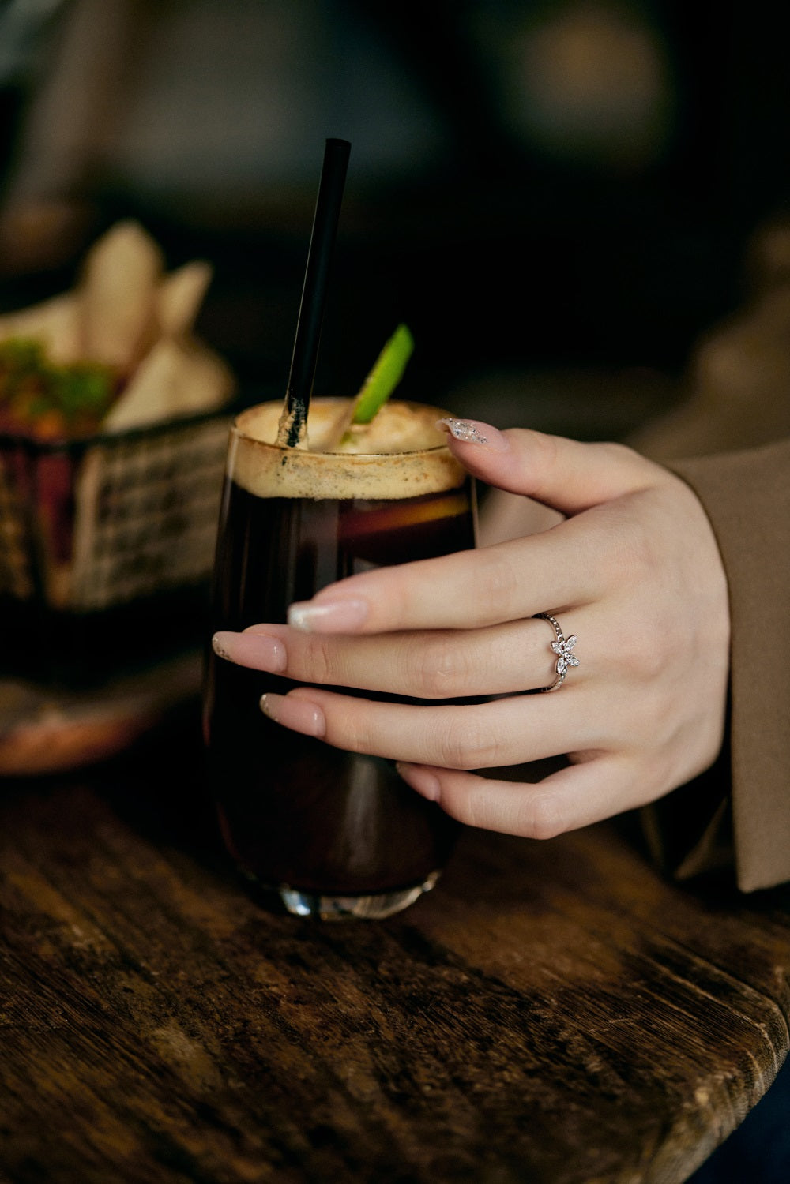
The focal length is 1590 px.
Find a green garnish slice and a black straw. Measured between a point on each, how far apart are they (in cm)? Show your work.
Green garnish slice: at (384, 376), depth ≈ 39.7 cm
Black straw: at (315, 289), depth ≈ 37.8 cm
Difference in the image plane ≈ 2.4 cm
Depth difference = 39.7 − 37.8 = 1.9 cm
Distance = √(difference in the image plane² + depth difference²) = √(2.4² + 1.9²) = 3.1 cm
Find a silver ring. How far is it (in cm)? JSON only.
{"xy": [559, 650], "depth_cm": 38.9}
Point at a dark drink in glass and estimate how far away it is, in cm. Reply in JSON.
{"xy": [282, 563], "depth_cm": 39.6}
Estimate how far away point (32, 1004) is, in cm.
38.3
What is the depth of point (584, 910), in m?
0.434
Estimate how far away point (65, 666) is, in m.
0.532
